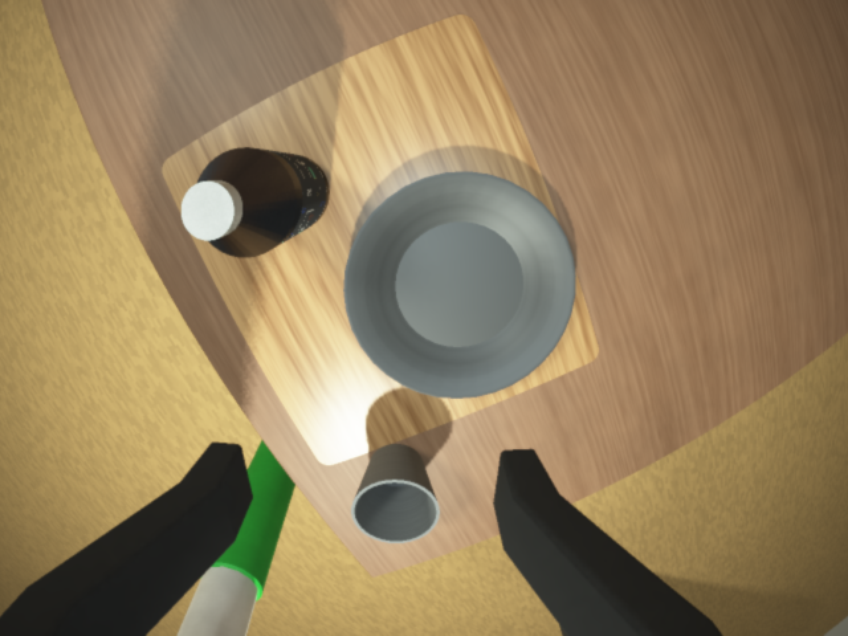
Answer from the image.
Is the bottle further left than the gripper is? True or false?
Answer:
True.
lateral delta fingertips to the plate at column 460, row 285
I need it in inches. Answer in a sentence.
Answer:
For the fingers to line up with the plate, the hand should shift 2.2 in to the right.
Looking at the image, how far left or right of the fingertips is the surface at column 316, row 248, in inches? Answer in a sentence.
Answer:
The left/right gap between the gripper fingers and the surface at column 316, row 248 measures 2.8 in to the left.
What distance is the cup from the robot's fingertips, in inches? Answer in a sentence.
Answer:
The cup is located 14.5 in from the end effector's fingertips.
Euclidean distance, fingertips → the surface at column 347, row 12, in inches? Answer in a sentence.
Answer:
The surface at column 347, row 12 is located 14.8 in from the end effector's fingertips.
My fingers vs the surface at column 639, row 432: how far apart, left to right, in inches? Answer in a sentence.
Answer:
Measured left/right from the fingertips, the surface at column 639, row 432 sits 10.6 in to the right.
